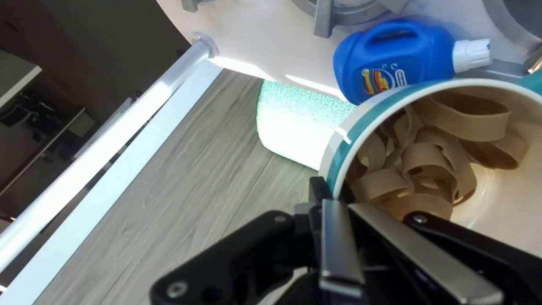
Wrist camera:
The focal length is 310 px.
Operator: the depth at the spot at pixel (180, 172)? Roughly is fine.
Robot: Looks like 89 cm.
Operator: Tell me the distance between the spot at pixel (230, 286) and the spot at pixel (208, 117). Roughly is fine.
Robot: Somewhere around 92 cm.
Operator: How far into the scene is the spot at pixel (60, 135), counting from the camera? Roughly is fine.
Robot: That's 459 cm.
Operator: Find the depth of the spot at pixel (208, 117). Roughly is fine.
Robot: Estimated at 97 cm.
